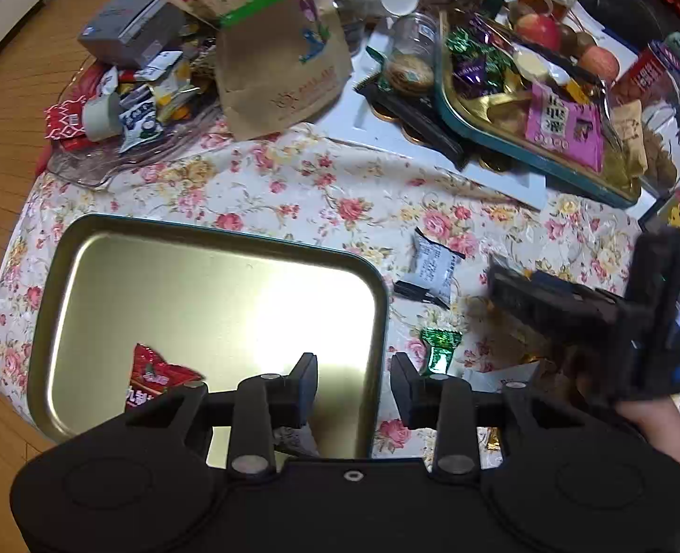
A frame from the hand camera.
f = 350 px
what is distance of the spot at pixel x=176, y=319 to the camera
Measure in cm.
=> Approx. 27.6 cm.
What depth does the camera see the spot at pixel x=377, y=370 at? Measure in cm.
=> Approx. 26.9 cm.
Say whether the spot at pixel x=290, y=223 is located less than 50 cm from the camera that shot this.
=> Yep.
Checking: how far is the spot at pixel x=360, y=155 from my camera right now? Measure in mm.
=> Approx. 299 mm.
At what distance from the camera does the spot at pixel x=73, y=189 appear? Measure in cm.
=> Approx. 28.1 cm.
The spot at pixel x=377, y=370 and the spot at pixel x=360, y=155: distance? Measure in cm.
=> Approx. 18.4 cm.
